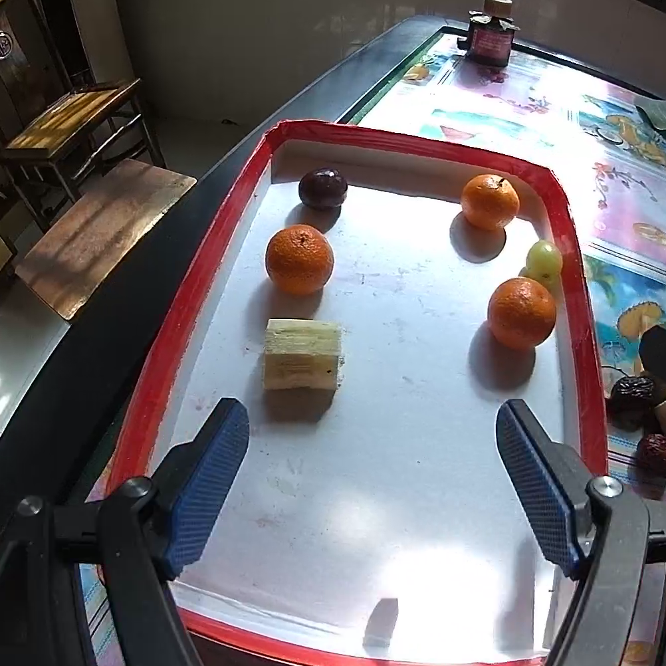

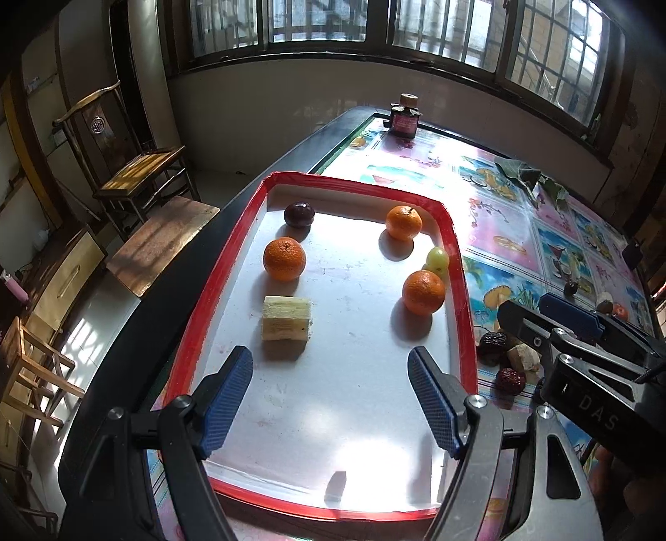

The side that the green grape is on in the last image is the right.
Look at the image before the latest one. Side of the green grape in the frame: right.
